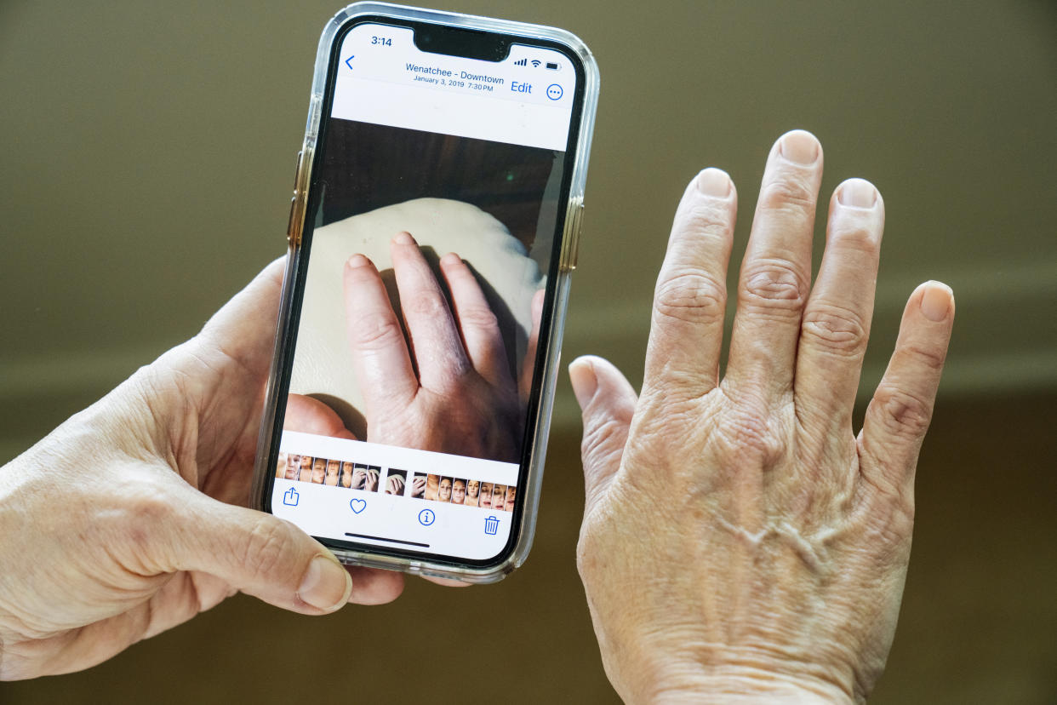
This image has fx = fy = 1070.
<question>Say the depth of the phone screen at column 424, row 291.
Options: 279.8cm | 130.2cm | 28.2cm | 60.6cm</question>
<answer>28.2cm</answer>
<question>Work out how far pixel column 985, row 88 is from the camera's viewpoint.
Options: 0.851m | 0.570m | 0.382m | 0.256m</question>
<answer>0.382m</answer>
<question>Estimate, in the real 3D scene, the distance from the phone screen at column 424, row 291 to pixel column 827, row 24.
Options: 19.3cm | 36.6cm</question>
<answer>19.3cm</answer>
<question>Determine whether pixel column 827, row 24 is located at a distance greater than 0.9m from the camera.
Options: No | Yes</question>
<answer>No</answer>
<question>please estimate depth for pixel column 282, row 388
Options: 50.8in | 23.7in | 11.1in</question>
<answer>11.1in</answer>
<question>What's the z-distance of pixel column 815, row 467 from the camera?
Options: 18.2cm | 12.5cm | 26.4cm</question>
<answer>26.4cm</answer>
